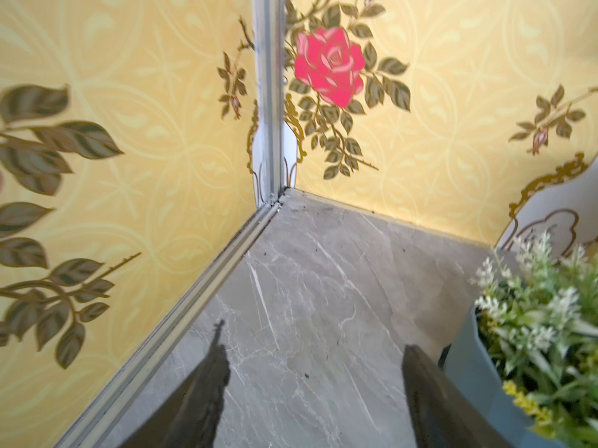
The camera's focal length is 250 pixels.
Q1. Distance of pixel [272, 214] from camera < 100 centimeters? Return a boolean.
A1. True

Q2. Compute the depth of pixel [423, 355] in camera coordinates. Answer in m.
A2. 0.084 meters.

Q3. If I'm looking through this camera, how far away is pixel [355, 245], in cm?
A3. 43.6 centimeters.

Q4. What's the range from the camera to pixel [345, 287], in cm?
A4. 37.0 centimeters.

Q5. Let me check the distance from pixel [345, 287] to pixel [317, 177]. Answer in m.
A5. 0.253 meters.

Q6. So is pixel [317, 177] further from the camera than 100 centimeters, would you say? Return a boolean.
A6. False

